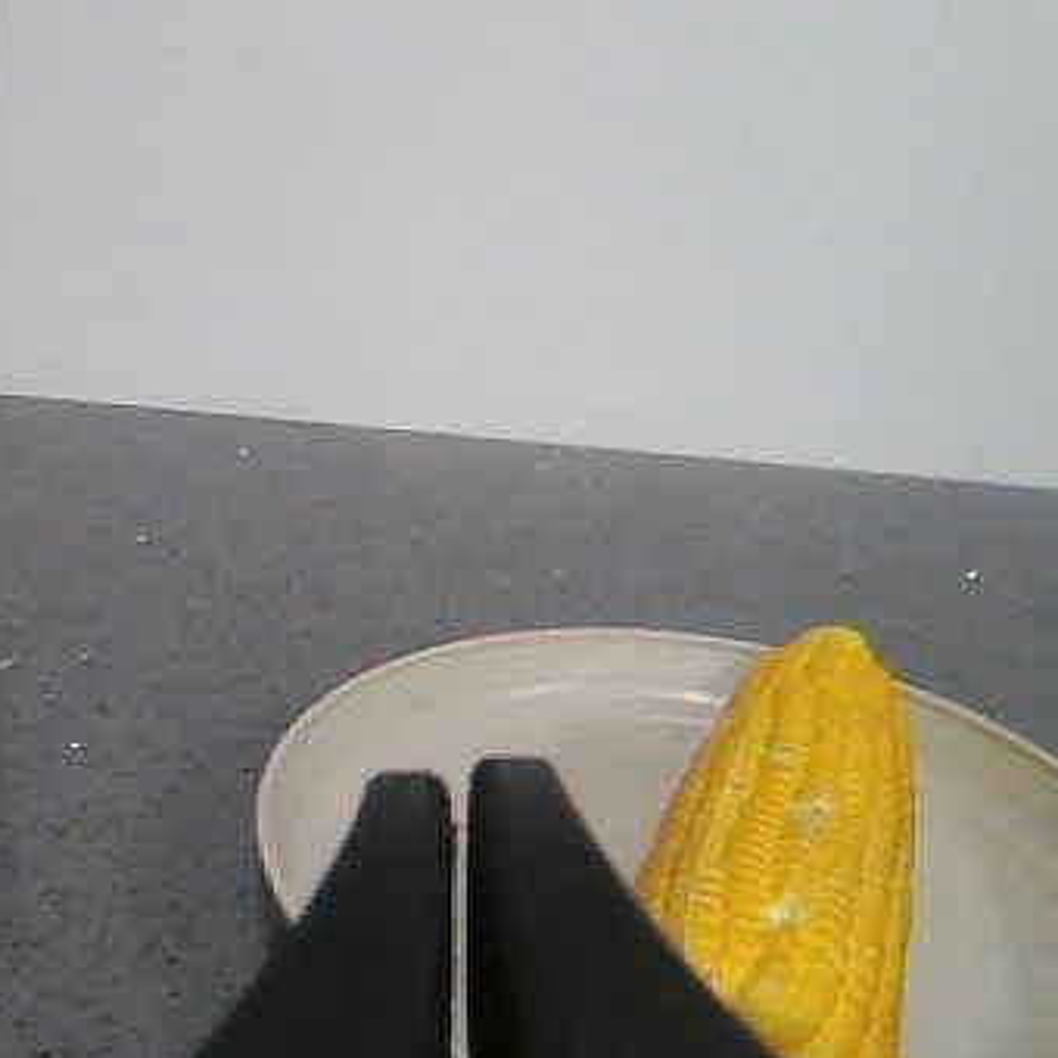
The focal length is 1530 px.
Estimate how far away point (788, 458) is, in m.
0.71
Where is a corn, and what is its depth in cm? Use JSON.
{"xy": [779, 869], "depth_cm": 31.4}
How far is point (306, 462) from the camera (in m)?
0.66
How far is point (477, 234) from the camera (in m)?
0.70
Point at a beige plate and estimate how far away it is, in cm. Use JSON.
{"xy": [1056, 963], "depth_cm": 34.8}
